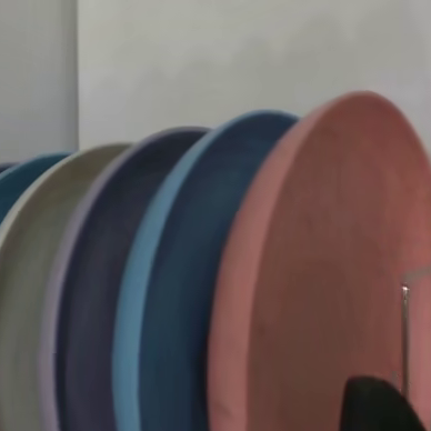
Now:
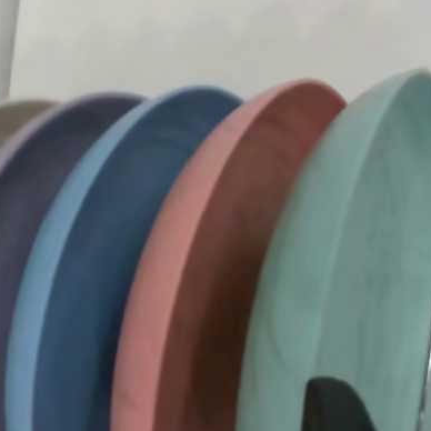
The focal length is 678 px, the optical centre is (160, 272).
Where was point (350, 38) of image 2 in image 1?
[390, 31]
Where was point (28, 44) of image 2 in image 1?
[87, 89]
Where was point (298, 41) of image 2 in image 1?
[340, 43]
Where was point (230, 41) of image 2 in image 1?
[274, 54]
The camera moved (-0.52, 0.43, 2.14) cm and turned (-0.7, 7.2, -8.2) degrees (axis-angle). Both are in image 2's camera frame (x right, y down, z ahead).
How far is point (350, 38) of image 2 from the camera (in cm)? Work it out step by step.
In image 1: (390, 31)
Lens distortion: small
Without the rotation = (390, 31) rotated by (0.7, -7.2, 8.2) degrees = (330, 59)
Parallax in y = 59 − 38 = 21 px
Pixels from centre = 59 − 272 = -213 px
Depth = (focal length × move down − pixels from centre × move ahead) ÷ parallax = (678 × 0.43 − (-213) × 2.14) ÷ 21 = (291.54 − (-455.82)) ÷ 21 = 747.36 ÷ 21 = 35.6 cm
